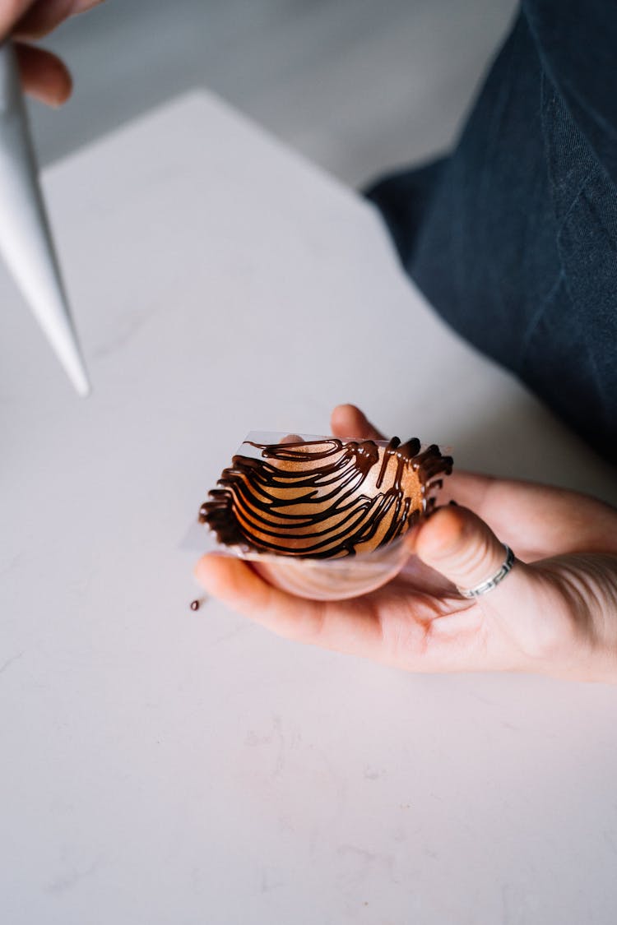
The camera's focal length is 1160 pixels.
The distance between the lens and the round chocolate pastry at pixel column 322, row 496 is 391 millimetres.
From the lens, the spot at column 95, row 786 is about 366 millimetres away.
The estimated distance from the silver ring at pixel column 490, row 580 to the spot at column 95, row 786 is 140 millimetres.
Looking through the camera, the silver ring at pixel column 490, row 580 is about 351 millimetres away.
Of the spot at column 475, row 228 and the spot at column 605, row 144, nearest the camera position is the spot at column 605, row 144.
The range from the camera to the spot at column 608, row 255 is 416 millimetres.
Measured point to point, the round chocolate pastry at pixel column 322, row 496 and the spot at column 475, row 228 are 163 millimetres apart.
